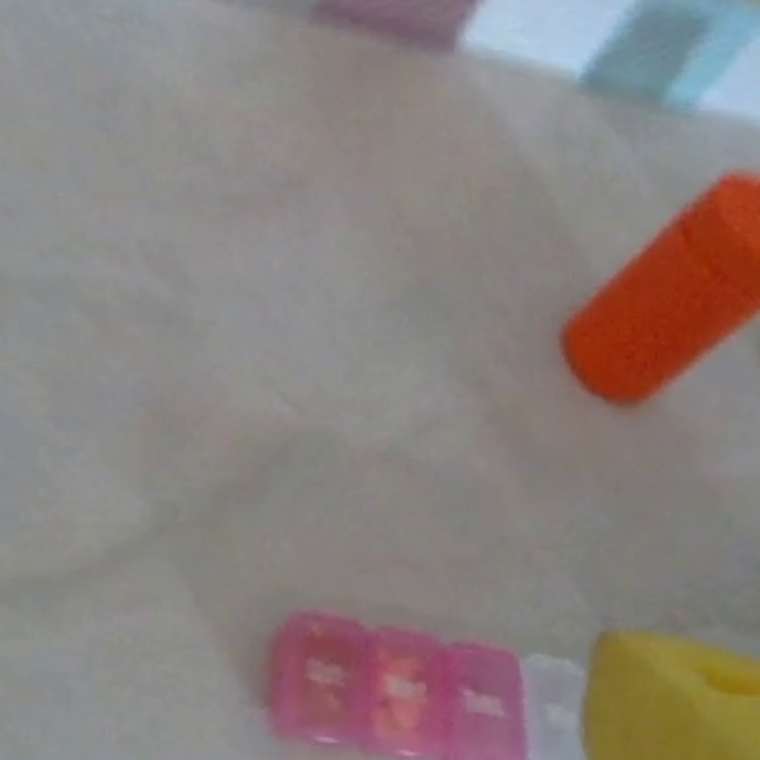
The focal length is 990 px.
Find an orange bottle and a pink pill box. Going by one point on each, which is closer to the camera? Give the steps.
Orange bottle: at (741, 247), depth ~ 38.1 cm
Pink pill box: at (400, 693), depth ~ 32.1 cm
Depths: 32.1 < 38.1
Closer to the camera: pink pill box
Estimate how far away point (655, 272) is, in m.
0.417
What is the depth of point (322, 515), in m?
0.377
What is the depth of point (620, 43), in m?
0.589
